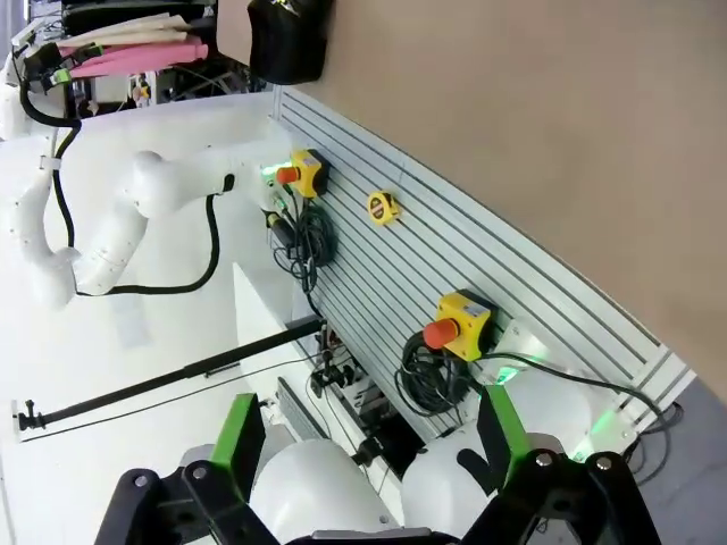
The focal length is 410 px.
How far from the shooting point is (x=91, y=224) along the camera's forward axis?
1676 millimetres

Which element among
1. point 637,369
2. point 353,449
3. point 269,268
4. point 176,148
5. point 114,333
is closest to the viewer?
point 637,369

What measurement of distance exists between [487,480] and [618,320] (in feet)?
0.791

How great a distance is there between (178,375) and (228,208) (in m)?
1.637

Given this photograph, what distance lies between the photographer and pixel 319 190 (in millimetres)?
882

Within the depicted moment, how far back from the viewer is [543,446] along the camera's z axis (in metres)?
0.105

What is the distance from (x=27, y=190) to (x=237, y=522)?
0.974 metres

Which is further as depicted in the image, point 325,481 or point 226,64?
point 226,64

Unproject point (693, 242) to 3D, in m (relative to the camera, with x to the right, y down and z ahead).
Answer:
(0.236, -0.028, 0.225)

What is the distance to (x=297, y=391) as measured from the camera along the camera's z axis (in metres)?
1.146

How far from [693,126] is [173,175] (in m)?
0.874

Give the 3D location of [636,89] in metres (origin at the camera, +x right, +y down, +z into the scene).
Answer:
(0.198, -0.139, 0.227)

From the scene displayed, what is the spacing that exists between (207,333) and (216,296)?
0.836ft

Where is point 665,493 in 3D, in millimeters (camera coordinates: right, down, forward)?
(1099, 774, 1055)

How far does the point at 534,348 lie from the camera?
538 mm

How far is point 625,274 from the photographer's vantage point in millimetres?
281

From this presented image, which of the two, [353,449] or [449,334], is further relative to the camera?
[353,449]

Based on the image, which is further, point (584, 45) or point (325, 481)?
point (325, 481)

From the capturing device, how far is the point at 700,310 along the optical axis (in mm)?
231

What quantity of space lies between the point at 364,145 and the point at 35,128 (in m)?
0.704

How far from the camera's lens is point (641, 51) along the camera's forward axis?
212 mm

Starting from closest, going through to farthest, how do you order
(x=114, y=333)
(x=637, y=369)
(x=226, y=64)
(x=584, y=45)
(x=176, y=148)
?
(x=584, y=45) < (x=637, y=369) < (x=176, y=148) < (x=114, y=333) < (x=226, y=64)

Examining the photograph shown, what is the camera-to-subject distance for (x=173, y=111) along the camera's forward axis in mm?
1776
